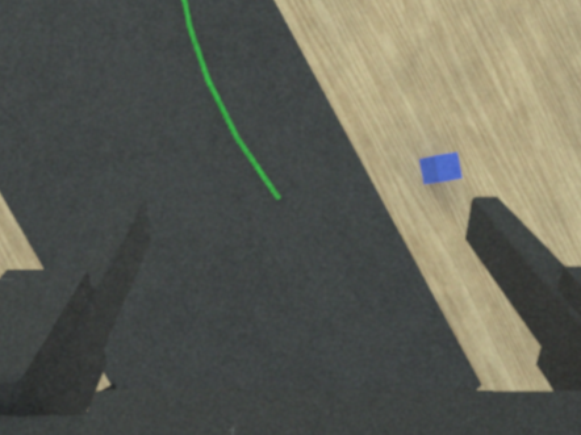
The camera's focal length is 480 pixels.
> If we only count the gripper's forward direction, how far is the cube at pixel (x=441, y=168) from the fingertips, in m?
0.259
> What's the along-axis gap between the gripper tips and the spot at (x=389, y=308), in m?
0.209
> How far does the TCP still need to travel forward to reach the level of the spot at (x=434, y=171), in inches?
10.3
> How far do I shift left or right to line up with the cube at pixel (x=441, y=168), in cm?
14.0 to the right
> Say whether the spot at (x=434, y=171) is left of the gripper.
no
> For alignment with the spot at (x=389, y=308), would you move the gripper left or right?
right
